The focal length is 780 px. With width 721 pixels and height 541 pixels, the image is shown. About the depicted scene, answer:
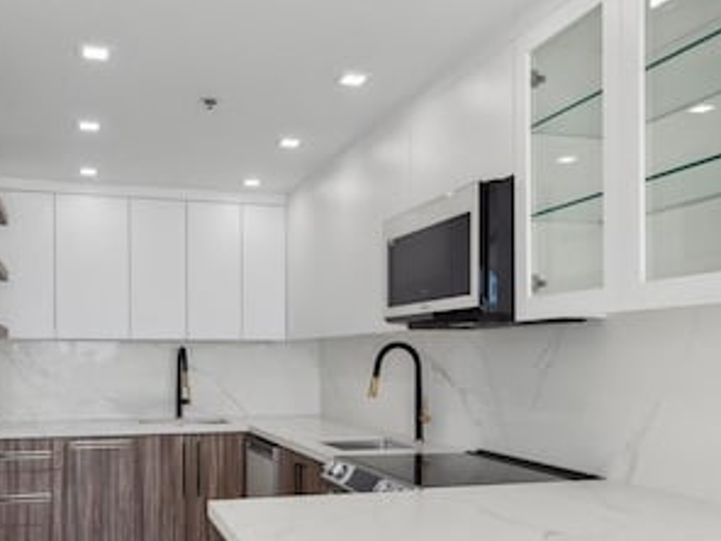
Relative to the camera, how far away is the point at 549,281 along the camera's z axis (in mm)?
2233

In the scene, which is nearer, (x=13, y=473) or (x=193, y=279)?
(x=13, y=473)

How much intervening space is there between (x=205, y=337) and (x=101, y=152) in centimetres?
131

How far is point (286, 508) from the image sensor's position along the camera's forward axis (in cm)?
181

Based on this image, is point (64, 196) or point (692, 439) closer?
point (692, 439)

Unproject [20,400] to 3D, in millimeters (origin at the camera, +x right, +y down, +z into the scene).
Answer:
(-2054, 784, 4465)

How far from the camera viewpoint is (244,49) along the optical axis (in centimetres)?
271

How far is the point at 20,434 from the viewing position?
12.7 ft

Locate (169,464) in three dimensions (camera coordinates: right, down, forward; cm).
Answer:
(-107, 108, 415)

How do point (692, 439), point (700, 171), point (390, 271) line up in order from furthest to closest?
point (390, 271), point (692, 439), point (700, 171)

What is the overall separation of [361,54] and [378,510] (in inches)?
64.8

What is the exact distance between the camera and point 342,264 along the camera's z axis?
12.8ft

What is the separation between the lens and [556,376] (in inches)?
105

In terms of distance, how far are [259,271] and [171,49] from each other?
90.9 inches

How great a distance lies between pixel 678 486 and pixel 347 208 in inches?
85.7

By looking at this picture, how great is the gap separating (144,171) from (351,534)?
3203 millimetres

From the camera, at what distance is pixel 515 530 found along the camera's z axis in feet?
5.38

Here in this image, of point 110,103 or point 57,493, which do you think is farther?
point 57,493

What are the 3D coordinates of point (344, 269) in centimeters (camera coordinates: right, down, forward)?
(-9, 0, 386)

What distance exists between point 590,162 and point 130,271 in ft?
10.4

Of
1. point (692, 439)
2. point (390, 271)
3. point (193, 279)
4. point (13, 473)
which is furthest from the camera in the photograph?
point (193, 279)

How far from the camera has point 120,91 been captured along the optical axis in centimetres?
306

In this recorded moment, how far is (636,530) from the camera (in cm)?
167
